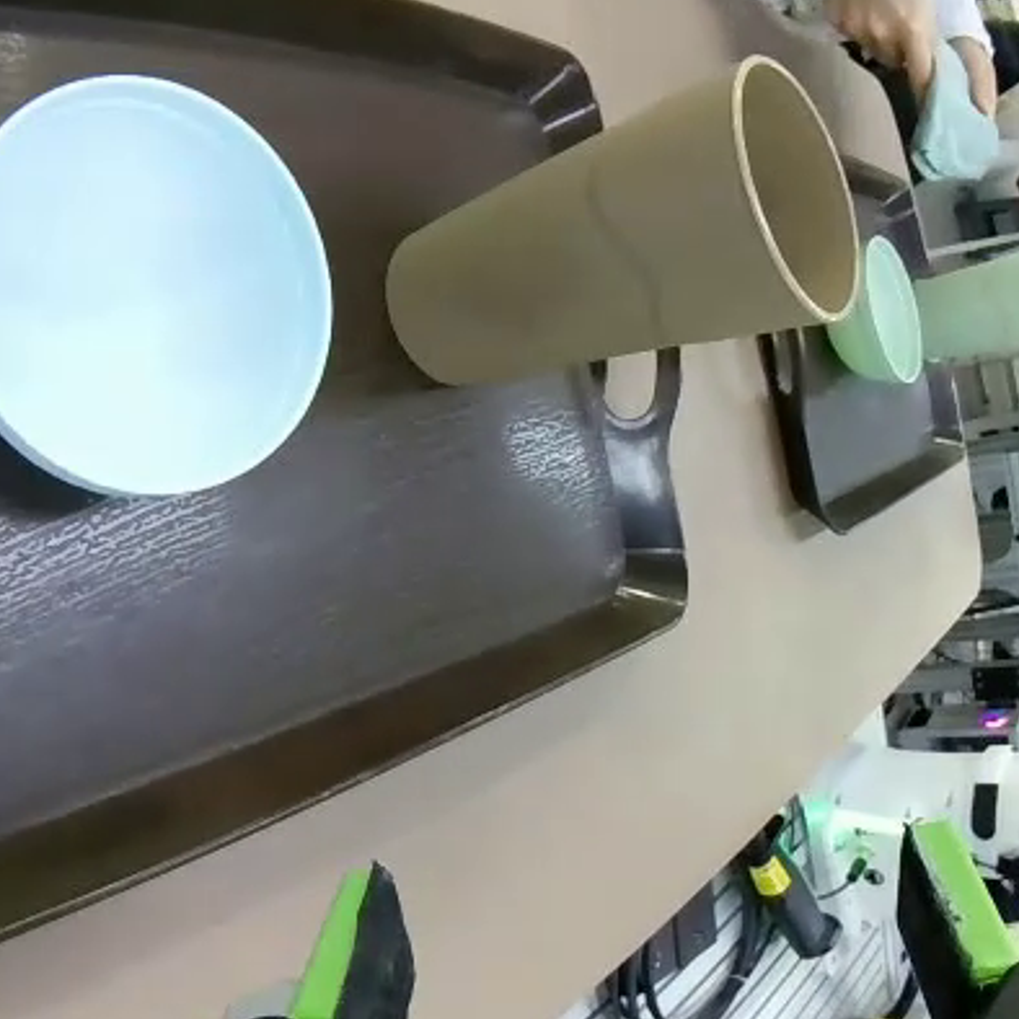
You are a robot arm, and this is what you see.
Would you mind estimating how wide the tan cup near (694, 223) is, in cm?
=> 7.6 cm.
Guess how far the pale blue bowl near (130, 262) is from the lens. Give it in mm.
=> 239 mm.
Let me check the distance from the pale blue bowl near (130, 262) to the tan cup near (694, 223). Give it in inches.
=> 6.6 in.
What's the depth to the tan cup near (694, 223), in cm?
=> 27.6 cm.
